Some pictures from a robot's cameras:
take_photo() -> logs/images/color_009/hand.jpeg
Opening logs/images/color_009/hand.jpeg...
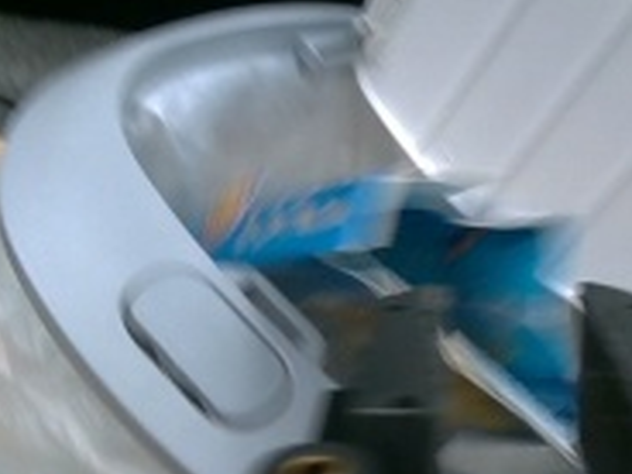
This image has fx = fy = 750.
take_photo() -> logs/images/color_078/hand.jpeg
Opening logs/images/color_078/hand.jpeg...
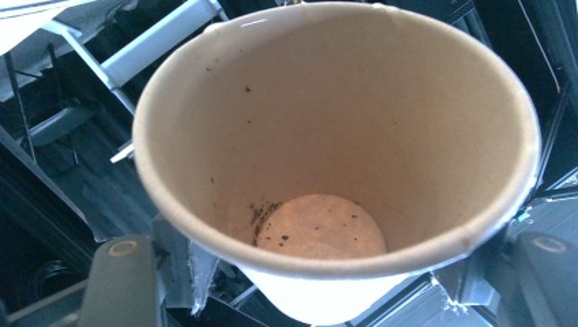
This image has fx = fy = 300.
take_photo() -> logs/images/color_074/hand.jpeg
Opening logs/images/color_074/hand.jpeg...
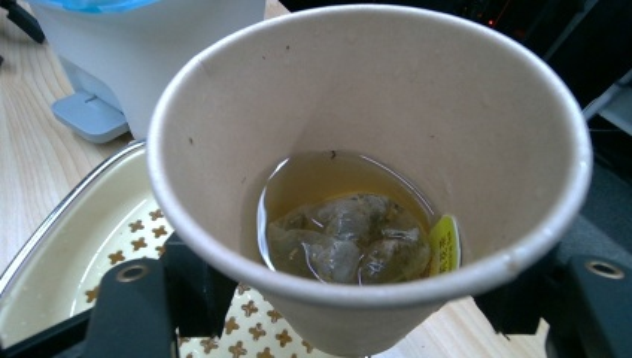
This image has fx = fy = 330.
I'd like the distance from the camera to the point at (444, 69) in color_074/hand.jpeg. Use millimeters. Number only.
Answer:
88
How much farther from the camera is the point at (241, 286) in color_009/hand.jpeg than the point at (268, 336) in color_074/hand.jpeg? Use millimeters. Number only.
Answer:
34
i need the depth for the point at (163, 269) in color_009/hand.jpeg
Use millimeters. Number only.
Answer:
175
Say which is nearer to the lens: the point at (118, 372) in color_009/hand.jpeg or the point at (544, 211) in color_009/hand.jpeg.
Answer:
point at (118, 372) in color_009/hand.jpeg
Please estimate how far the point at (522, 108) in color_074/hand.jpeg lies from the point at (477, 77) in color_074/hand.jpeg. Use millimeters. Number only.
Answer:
15
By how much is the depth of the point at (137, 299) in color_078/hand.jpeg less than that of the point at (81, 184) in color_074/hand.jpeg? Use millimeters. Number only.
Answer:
96
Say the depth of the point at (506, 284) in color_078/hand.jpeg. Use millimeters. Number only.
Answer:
67
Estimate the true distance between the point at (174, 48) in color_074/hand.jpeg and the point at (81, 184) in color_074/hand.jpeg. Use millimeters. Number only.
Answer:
154
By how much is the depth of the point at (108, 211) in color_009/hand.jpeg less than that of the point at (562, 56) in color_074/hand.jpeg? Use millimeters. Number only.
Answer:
1471
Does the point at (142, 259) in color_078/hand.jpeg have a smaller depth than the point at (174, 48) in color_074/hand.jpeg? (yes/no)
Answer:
yes
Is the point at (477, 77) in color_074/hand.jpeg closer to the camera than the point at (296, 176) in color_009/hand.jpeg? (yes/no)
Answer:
yes
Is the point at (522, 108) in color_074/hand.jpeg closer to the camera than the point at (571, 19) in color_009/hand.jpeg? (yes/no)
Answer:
yes
